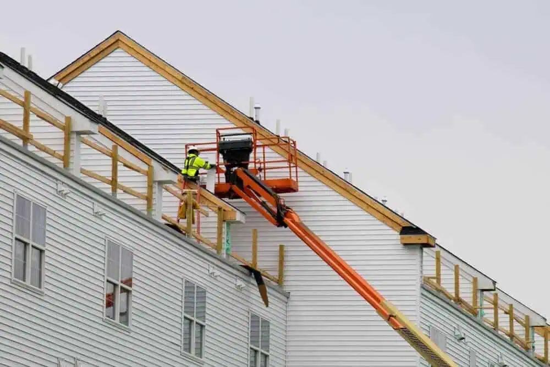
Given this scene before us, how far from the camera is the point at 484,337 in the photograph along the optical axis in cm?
5784

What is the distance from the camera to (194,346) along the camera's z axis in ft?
144

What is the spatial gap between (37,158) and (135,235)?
582 centimetres

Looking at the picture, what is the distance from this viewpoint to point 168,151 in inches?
2124

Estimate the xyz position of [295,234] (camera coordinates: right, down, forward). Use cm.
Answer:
(72, 179, 5203)

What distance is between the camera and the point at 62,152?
141 feet

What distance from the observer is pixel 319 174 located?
53.1 metres

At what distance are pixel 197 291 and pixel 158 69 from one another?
1271cm

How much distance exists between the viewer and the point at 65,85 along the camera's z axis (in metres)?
54.5

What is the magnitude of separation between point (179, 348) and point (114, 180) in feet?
18.5

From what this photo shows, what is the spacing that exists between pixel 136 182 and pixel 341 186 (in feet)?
25.2

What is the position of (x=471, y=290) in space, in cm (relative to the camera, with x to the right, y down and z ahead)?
(822, 448, 6228)

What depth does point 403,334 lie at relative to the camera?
158 ft

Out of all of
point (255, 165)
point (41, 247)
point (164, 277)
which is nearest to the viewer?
point (41, 247)

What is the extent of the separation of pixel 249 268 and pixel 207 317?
12.0 feet

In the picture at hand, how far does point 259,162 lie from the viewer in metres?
52.1

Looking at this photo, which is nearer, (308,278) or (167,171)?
(167,171)

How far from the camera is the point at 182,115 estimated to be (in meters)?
54.1

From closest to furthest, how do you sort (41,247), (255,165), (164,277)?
(41,247), (164,277), (255,165)

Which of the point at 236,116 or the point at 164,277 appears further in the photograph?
the point at 236,116

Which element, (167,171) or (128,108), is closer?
(167,171)

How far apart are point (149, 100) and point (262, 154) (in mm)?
4633

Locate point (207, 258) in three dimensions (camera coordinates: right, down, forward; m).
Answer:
(-2.03, 2.25, 44.91)
